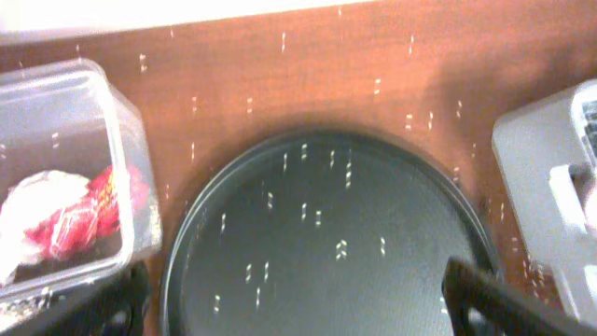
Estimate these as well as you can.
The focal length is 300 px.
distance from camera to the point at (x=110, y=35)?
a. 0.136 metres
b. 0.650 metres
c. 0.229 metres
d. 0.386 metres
d. 0.386 metres
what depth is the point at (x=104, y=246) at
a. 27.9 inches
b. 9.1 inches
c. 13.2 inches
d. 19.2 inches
c. 13.2 inches
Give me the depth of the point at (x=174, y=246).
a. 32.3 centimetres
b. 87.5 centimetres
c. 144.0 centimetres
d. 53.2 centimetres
a. 32.3 centimetres
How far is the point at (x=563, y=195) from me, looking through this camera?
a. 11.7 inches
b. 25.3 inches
a. 11.7 inches
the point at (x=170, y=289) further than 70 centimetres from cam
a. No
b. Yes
a. No
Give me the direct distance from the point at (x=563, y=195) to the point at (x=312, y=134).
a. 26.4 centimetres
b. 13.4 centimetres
a. 26.4 centimetres
